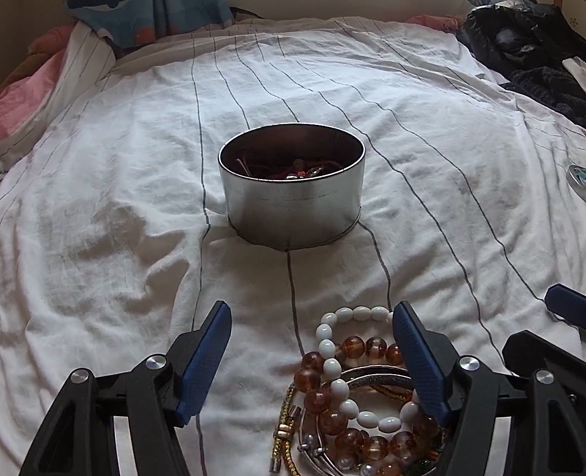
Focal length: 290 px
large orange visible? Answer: no
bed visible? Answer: yes
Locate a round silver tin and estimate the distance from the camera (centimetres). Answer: x=292, y=204, 16.0 centimeters
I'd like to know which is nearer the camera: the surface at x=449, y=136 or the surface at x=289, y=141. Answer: surface at x=289, y=141
